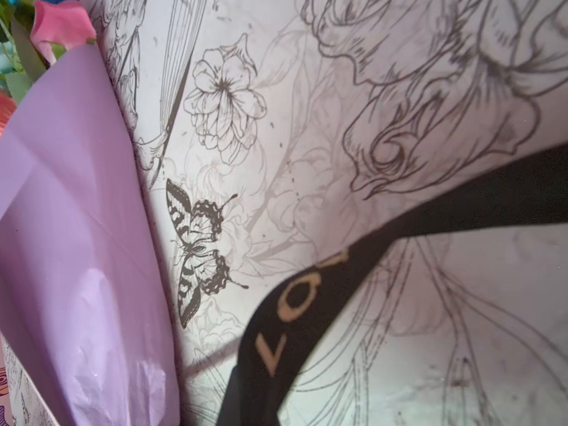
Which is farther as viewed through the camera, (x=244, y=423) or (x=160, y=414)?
(x=160, y=414)

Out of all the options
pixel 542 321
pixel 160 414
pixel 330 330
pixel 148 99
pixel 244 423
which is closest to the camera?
pixel 244 423

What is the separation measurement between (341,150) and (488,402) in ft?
0.293

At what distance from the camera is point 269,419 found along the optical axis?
6.8cm

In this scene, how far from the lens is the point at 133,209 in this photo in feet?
0.586

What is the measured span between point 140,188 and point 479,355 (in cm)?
20.8

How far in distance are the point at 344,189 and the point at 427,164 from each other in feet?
0.093

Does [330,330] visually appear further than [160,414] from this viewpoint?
No

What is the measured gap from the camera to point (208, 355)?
163mm

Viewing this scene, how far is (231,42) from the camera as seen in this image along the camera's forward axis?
0.147 metres

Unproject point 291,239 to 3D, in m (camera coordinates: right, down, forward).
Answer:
(0.002, 0.011, 0.130)

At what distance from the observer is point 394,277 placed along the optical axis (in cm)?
10.7

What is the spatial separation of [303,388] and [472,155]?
10.8cm

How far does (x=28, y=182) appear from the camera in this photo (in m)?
0.168

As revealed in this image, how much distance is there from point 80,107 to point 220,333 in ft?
0.558

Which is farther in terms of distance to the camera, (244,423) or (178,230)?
(178,230)

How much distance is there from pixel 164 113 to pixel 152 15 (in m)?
0.066

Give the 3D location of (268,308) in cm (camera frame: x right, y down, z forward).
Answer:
(-0.8, 4.4, 13.7)

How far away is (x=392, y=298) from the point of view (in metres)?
0.107

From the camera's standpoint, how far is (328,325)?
121 millimetres

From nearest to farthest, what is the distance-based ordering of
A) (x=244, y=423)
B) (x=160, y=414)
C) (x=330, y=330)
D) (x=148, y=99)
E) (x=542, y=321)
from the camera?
(x=244, y=423), (x=542, y=321), (x=330, y=330), (x=160, y=414), (x=148, y=99)

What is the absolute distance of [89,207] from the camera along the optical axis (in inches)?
6.35

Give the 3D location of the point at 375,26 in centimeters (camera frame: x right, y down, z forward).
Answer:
(3.2, -6.3, 10.9)
